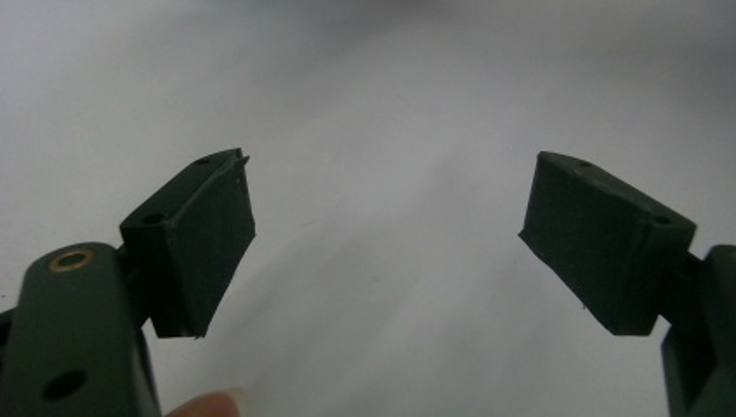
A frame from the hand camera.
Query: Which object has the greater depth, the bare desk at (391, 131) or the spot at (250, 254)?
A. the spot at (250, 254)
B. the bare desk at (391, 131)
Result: B.
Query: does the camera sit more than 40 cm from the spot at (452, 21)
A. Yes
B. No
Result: B.
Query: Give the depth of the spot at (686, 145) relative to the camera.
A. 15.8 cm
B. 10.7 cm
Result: A.
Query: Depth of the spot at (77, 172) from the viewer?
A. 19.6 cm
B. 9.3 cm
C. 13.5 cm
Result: C.
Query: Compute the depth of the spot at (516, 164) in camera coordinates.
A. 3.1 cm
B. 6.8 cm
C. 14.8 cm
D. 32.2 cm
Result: C.
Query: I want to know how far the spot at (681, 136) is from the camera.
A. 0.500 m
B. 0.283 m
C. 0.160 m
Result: C.
